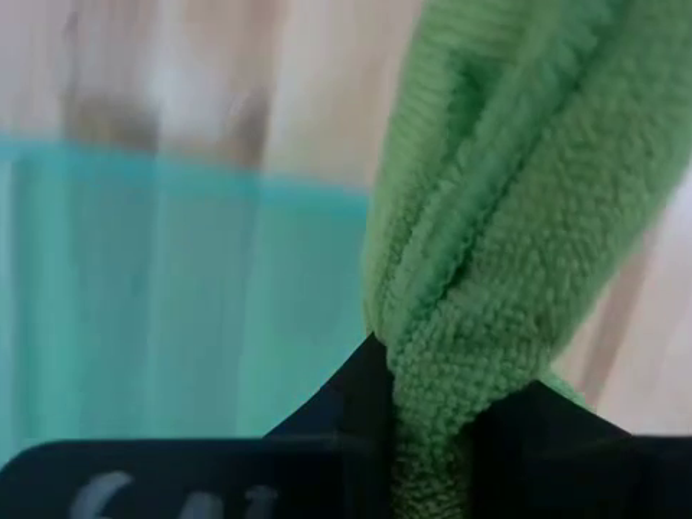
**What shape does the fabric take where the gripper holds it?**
It is bunched into a narrow, folded strip that widens toward the top.

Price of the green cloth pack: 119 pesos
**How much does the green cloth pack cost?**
119 pesos

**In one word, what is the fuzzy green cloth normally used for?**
Wiping

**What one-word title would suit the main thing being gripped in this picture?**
Towel

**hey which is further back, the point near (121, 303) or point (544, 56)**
point near (121, 303)

